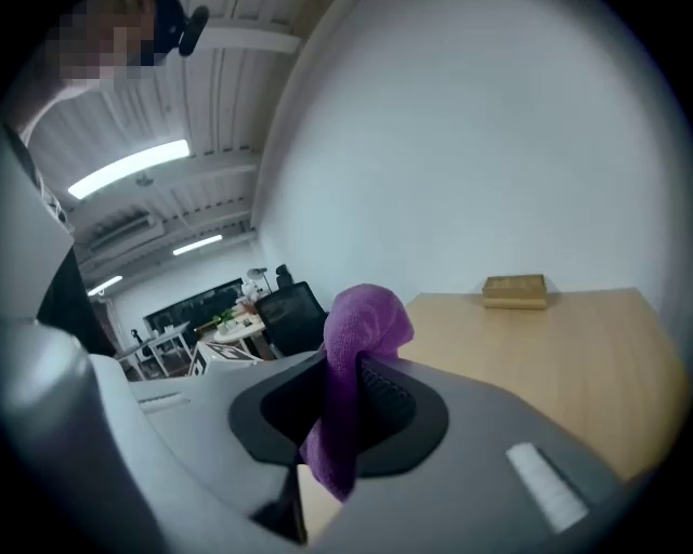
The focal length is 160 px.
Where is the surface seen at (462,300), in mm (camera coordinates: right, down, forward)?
(510, 122, 614)

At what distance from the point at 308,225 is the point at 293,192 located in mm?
400

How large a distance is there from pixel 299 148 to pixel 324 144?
1.295ft

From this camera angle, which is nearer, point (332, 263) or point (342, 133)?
point (342, 133)

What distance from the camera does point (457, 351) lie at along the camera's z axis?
15.31 inches

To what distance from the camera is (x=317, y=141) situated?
3.347 feet

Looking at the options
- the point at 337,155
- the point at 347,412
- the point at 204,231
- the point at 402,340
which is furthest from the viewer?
the point at 204,231

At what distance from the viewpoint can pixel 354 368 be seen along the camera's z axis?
0.310 ft

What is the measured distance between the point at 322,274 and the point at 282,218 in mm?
1033

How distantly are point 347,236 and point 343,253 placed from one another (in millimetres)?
167

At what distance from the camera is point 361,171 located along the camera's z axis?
2.840 ft

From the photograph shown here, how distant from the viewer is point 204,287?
3.62m

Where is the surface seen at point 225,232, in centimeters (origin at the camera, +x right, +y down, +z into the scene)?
(-332.2, -111.8, 391.3)

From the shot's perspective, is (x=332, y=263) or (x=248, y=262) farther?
(x=248, y=262)

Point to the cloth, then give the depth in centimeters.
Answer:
[349, 357], 9.6 centimeters

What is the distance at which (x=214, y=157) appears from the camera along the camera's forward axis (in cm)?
150.6

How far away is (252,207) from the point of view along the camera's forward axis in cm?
285.9

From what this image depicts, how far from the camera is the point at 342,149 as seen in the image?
2.927 ft
